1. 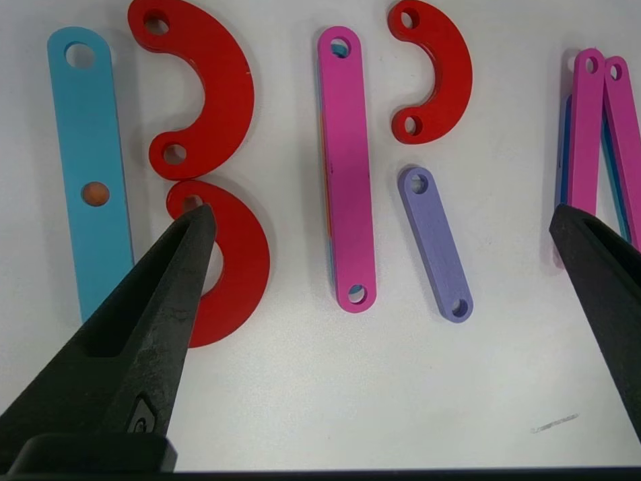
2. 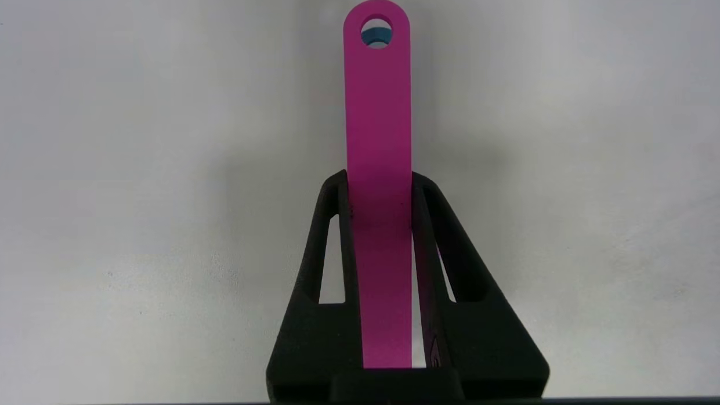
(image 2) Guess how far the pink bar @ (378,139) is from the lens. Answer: 111 mm
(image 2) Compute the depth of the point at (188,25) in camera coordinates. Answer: 128 mm
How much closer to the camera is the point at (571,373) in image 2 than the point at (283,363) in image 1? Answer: 64 mm
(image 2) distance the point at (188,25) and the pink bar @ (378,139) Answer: 80 mm
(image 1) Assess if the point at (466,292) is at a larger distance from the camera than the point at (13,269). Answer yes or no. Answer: yes
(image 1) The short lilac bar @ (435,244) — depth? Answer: 220 mm
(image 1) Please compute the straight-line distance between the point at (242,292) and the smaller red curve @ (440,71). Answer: 144 mm
